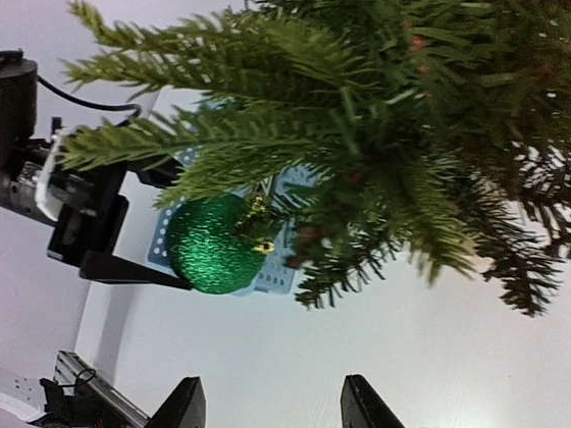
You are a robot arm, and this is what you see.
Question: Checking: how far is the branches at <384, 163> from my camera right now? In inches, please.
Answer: Approximately 4.1 in.

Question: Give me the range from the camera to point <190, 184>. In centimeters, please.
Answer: About 12.3 cm.

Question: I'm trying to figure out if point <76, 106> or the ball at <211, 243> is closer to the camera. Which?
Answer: That would be the ball at <211, 243>.

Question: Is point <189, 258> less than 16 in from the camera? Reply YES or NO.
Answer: YES.

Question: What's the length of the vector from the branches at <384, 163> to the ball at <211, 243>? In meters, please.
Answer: Roughly 0.152 m in a straight line.

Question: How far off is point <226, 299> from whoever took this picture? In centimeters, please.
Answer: Somewhere near 47.9 cm.

